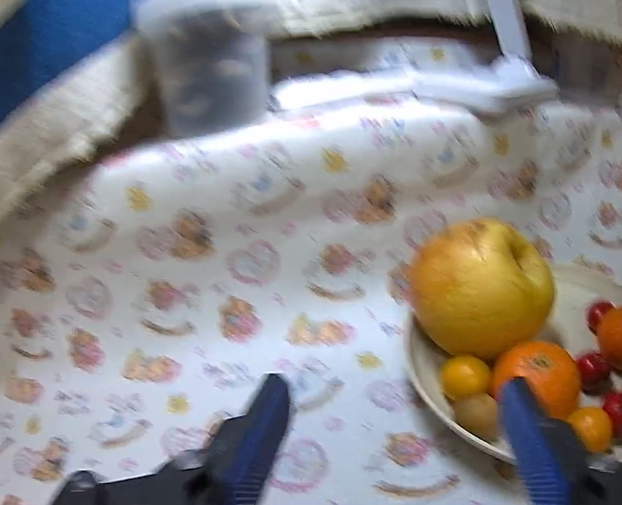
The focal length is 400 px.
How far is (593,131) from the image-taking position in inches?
11.30

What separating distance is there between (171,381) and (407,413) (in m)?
0.165

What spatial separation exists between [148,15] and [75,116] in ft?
0.255

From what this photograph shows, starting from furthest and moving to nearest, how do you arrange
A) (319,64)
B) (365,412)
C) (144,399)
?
1. (319,64)
2. (144,399)
3. (365,412)

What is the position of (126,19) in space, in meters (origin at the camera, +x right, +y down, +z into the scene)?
(-0.132, -0.155, 0.216)

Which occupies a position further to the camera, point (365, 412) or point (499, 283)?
point (365, 412)

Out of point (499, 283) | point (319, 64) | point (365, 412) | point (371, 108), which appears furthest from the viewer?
point (319, 64)

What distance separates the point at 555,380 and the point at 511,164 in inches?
7.42

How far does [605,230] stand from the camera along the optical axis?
30.4 cm

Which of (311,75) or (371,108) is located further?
(311,75)

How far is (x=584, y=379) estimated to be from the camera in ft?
0.606

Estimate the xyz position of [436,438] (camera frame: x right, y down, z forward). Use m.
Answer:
(0.065, 0.102, 0.194)

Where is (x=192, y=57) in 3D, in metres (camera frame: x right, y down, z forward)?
(-0.082, -0.125, 0.230)

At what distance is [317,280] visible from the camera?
0.297 m

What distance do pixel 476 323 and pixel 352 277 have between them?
0.394ft

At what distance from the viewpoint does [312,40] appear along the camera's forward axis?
13.22 inches

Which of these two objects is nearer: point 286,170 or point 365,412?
point 365,412

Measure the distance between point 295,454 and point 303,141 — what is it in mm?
189

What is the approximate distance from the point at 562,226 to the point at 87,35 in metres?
0.404

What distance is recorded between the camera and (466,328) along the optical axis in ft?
0.660

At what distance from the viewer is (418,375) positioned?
21.3 centimetres

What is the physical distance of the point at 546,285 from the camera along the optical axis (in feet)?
0.662

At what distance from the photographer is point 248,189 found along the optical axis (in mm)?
258
